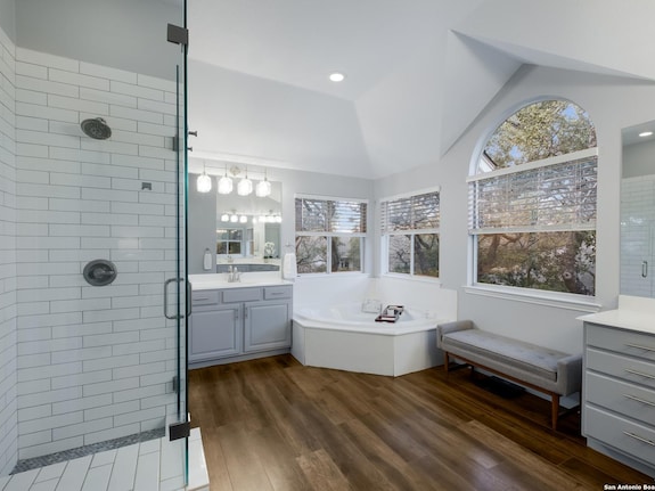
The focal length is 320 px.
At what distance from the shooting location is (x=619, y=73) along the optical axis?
211 cm

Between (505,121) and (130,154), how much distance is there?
3300 mm

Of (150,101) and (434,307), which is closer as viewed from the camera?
(150,101)

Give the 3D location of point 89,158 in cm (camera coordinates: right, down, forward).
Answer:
(-154, -56, 210)

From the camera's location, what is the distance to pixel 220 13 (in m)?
2.24

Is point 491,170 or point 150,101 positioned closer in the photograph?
point 150,101

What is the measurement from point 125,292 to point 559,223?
3.43 metres

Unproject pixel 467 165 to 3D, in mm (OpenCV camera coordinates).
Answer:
(1518, -859, 3348)

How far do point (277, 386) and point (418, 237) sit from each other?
8.42 feet

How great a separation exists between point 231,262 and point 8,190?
229 centimetres

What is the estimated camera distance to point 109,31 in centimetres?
211

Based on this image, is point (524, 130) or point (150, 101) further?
point (524, 130)

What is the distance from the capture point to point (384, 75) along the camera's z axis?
304 centimetres

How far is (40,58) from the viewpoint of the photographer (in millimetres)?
1980

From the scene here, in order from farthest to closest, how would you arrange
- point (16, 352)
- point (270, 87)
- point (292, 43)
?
point (270, 87) → point (292, 43) → point (16, 352)

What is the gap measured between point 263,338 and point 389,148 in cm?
285

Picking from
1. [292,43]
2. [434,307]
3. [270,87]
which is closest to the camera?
[292,43]

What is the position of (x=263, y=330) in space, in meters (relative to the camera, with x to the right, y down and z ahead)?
(-0.74, 1.01, 3.74)

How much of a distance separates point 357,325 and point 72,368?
7.67ft

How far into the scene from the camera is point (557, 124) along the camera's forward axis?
8.95 ft

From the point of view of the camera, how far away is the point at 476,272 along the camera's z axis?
135 inches

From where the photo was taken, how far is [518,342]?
282cm

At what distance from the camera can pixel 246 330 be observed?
3659 millimetres
